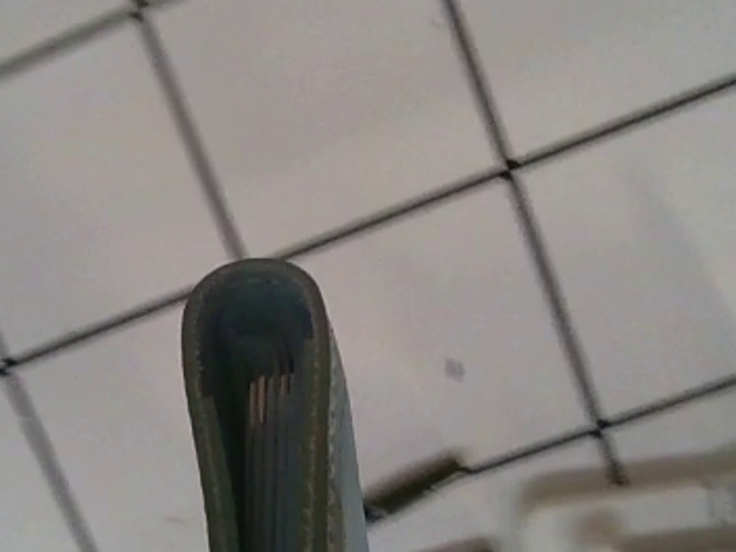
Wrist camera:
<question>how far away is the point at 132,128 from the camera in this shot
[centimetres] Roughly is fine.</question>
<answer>29 cm</answer>
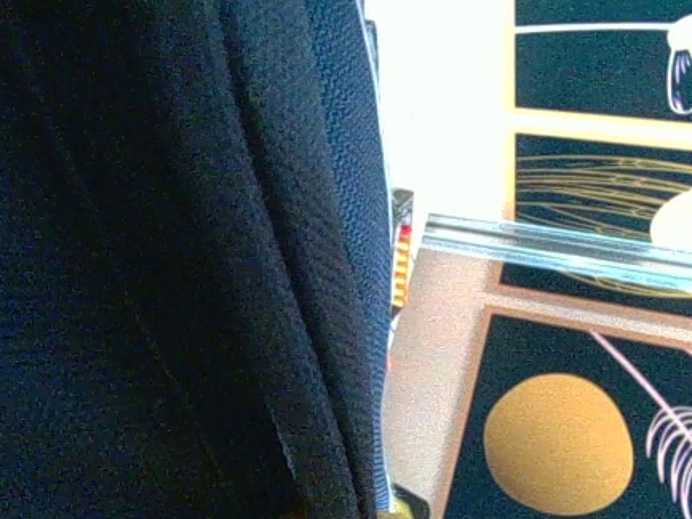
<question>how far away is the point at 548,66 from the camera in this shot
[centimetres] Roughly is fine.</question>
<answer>59 cm</answer>
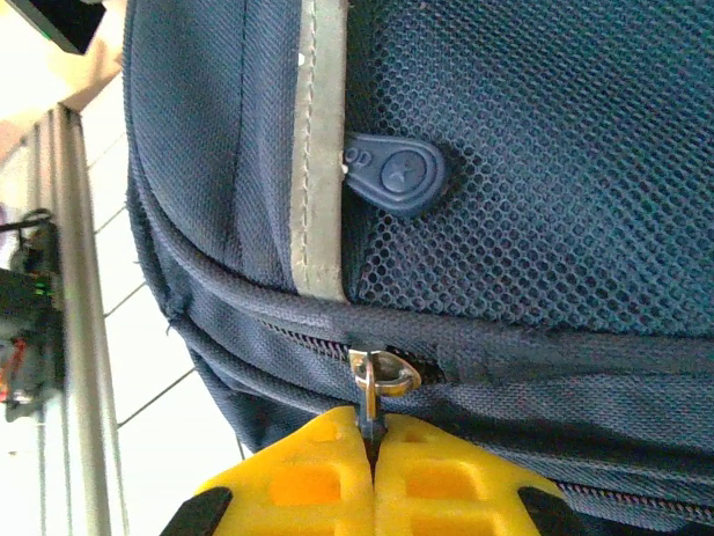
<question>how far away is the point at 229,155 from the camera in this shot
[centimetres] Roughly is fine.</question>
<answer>10 cm</answer>
